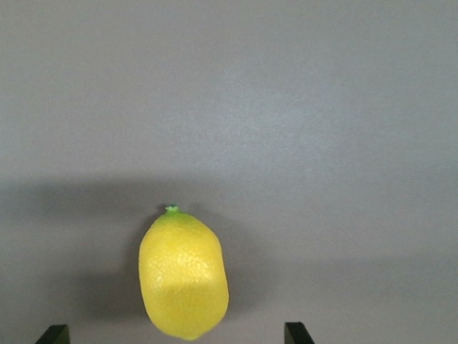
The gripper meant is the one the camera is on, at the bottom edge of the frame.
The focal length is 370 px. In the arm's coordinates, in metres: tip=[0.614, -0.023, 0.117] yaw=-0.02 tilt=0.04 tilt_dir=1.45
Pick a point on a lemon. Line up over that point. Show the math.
Lemon: pixel (182, 275)
Spot straight below the gripper: (183, 284)
Error right in the image ~ 0.000 m
Error up in the image ~ 0.005 m
Image right, in the arm's axes = (cos(yaw), sin(yaw)) = (cos(-0.02), sin(-0.02)) = (1.000, -0.020)
Image up, in the arm's axes = (-sin(yaw), cos(yaw)) = (0.020, 1.000)
Move = error right * image right + error up * image up = 0.000 * (1.000, -0.020) + 0.005 * (0.020, 1.000) = (0.000, 0.005) m
New position = tip + move = (0.614, -0.023) + (0.000, 0.005) = (0.614, -0.018) m
Distance to move = sqrt(0.000**2 + 0.005**2) = 0.005 m
Already lined up (within 0.02 m)? 0.005 < 0.02, so yes
